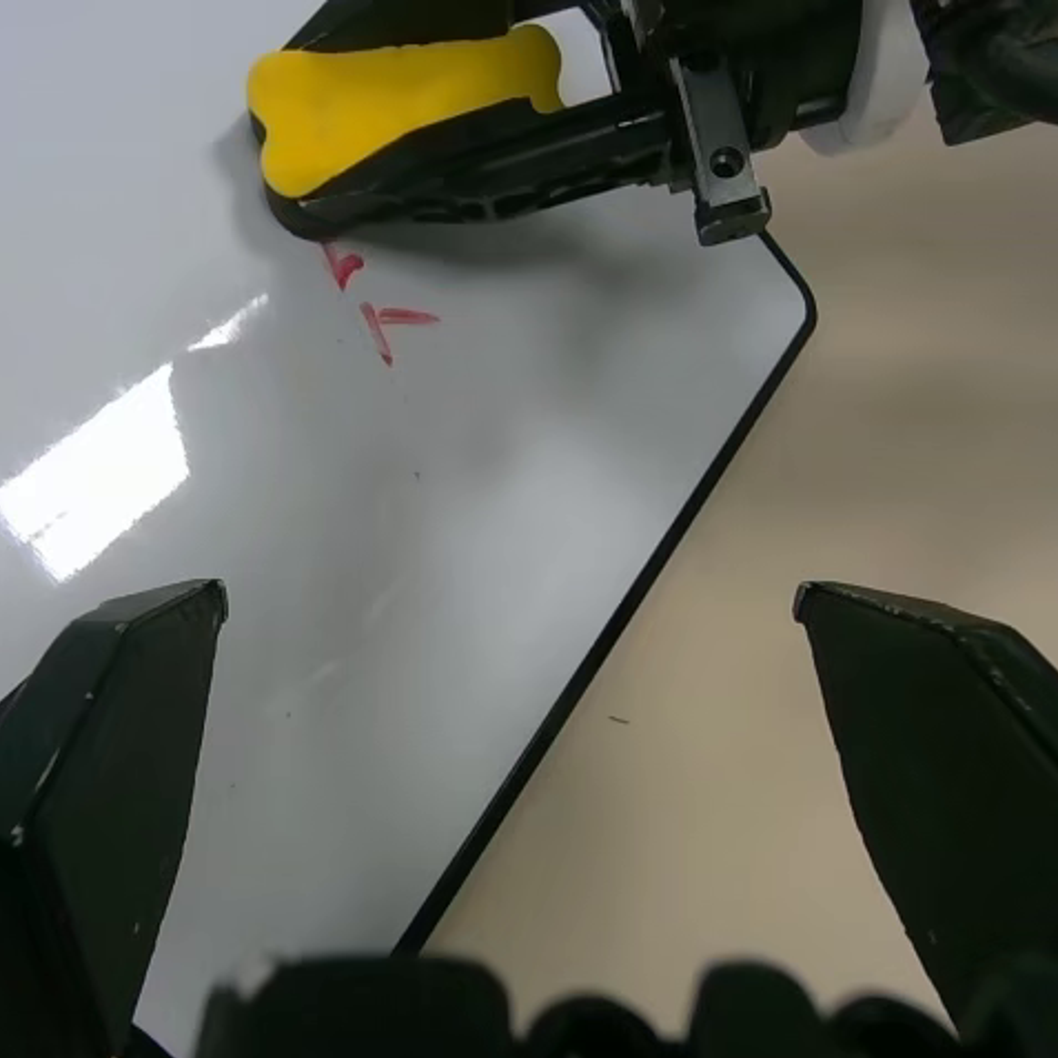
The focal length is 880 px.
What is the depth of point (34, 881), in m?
0.059
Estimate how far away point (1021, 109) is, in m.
0.148
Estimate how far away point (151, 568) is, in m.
0.151
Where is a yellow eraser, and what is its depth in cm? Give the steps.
Location: (327, 109)
Endpoints: (264, 126), (558, 95)
Apparent size = sqrt((558 - 264)**2 + (126 - 95)**2) = 296 px
Physical size ~ 6.1 cm
Depth = focal length * physical size / apparent size = 880 * 6.1 / 296 = 18.1 cm
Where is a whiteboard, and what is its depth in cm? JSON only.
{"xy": [52, 378], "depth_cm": 15.3}
